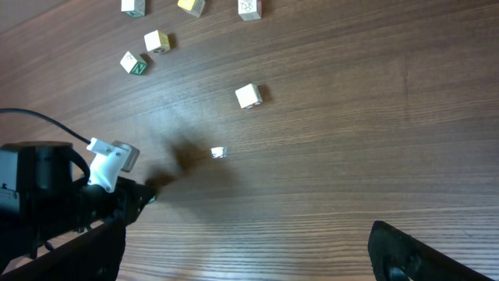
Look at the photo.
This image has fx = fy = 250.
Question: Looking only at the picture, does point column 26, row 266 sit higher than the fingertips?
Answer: No.

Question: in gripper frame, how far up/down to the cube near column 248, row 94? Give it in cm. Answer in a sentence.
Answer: Shift 3.0cm down.

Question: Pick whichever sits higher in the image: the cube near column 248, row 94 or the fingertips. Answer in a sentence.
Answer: In the image, the cube near column 248, row 94 appears higher than the fingertips.

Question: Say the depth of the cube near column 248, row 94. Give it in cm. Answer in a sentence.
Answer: The cube near column 248, row 94 is at a depth of 40.4cm.

